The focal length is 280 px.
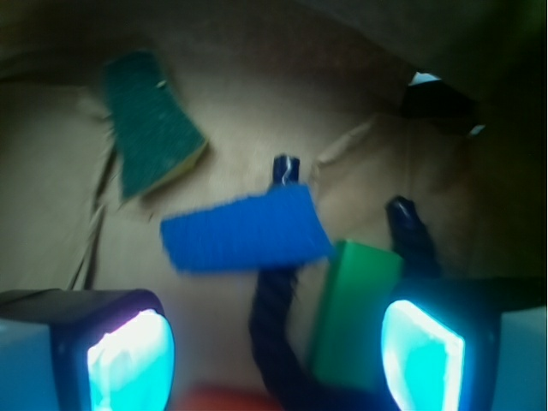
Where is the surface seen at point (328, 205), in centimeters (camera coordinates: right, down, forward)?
(3.4, -0.2, 14.1)

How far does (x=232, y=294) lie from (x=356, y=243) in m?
0.064

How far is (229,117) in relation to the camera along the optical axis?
0.470 ft

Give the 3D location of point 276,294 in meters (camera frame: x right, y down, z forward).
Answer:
(0.008, 0.039, 0.132)

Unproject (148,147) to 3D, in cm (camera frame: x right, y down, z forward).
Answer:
(-5.0, -2.8, 12.5)

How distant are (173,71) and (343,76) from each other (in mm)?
88

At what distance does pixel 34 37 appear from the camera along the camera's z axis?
131 mm

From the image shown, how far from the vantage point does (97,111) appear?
0.144 metres

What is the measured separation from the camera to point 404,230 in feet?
0.437

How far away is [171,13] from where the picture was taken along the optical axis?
0.451 feet

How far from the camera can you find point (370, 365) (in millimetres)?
124

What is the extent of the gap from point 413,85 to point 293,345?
0.139 m

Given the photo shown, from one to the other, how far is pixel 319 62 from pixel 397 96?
4.3 cm

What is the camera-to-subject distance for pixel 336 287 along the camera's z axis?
0.420 feet

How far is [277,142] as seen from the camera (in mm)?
142

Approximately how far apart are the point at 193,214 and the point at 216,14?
100mm

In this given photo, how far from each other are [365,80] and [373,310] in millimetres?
113

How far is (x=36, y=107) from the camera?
5.73 inches
